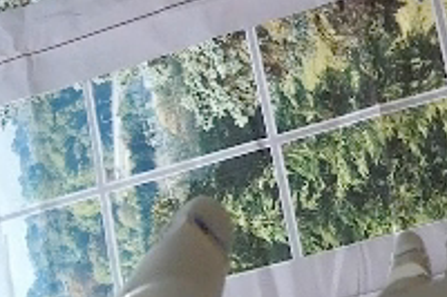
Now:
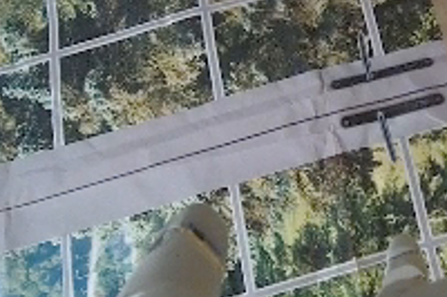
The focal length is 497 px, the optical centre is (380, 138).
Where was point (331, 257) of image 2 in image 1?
[354, 103]
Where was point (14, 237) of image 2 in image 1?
[38, 82]
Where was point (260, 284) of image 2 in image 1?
[281, 129]
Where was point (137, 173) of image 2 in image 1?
[151, 16]
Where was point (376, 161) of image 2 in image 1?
[401, 1]
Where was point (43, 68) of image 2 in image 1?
out of view
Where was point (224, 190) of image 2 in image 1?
[241, 34]
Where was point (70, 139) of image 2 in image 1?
out of view
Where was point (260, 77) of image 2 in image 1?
out of view
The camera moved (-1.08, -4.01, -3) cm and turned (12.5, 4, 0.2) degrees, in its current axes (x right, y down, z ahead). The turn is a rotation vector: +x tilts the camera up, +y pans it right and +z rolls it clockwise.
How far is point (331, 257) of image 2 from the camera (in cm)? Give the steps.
In image 1: (354, 103)
Lens distortion: small, but non-square pixels can throw off triangulation
Depth by eye ≈ 54.0 cm
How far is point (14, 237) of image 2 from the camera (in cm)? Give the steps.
In image 1: (38, 82)
Lens distortion: small, but non-square pixels can throw off triangulation
Depth by eye ≈ 56.2 cm
